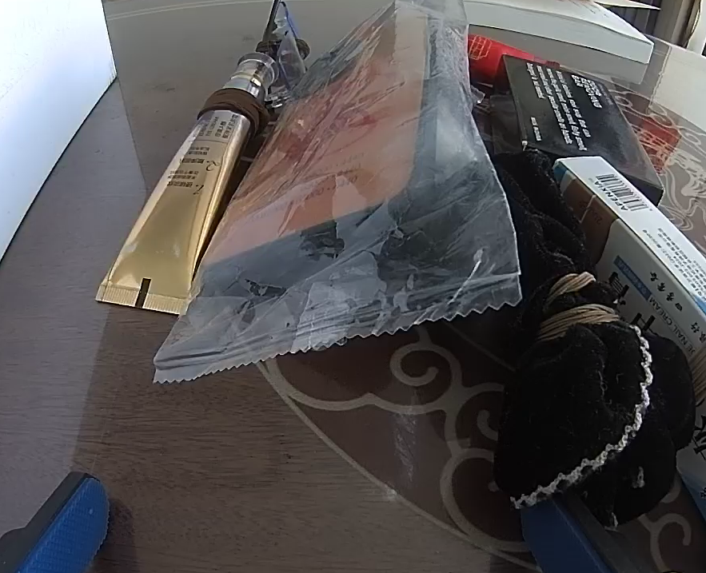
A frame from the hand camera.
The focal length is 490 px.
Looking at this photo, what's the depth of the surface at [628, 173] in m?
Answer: 0.154 m.
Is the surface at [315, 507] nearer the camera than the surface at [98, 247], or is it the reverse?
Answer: The surface at [315, 507].
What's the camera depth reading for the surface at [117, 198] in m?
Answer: 0.182 m.
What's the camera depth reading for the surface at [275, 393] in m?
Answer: 0.129 m.
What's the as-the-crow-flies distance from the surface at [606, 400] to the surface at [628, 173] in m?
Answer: 0.101 m.
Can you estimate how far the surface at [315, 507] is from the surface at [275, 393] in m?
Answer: 0.034 m.
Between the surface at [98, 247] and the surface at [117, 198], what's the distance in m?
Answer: 0.029 m.
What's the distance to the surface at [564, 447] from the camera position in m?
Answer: 0.090 m.
